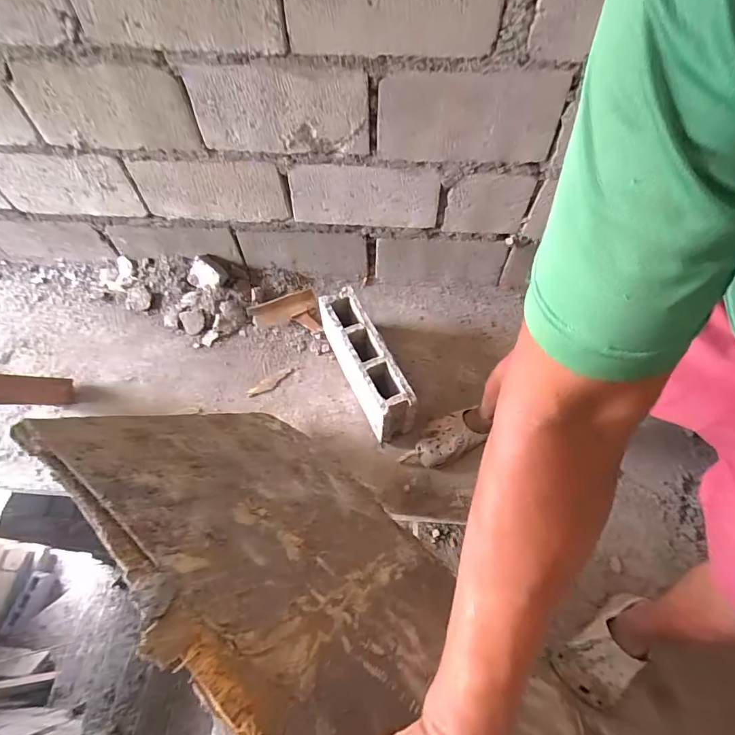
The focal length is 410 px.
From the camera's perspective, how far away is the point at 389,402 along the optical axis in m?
1.02

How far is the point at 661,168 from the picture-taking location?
0.17 metres

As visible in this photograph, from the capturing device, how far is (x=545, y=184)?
3.609 feet

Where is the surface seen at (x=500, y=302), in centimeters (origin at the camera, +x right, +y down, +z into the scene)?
(47.0, -23.1, 145.3)

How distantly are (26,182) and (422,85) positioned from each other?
47.67 inches

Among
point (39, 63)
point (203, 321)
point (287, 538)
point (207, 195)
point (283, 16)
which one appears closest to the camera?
point (287, 538)

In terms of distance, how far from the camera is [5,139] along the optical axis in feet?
3.73

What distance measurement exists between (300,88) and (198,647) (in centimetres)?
105.1

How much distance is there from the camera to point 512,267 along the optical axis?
135.2 cm

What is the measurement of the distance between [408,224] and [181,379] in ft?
2.81

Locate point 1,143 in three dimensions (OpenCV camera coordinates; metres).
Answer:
(-1.018, -0.623, 1.151)

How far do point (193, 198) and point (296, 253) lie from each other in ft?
1.14

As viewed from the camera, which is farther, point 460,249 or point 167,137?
point 460,249

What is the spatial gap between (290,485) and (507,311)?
0.96 meters

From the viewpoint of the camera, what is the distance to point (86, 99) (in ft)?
3.34

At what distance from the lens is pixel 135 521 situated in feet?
1.73

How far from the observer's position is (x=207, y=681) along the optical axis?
0.41 m

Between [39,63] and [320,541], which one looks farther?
[39,63]

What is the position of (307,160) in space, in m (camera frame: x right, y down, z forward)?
(-0.159, -0.554, 1.100)

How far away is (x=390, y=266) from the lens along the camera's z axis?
140.2 cm

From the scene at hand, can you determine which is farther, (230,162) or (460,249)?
(460,249)

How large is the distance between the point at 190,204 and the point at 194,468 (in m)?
0.91

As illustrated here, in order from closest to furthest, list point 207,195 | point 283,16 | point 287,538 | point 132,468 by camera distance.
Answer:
point 132,468
point 287,538
point 283,16
point 207,195
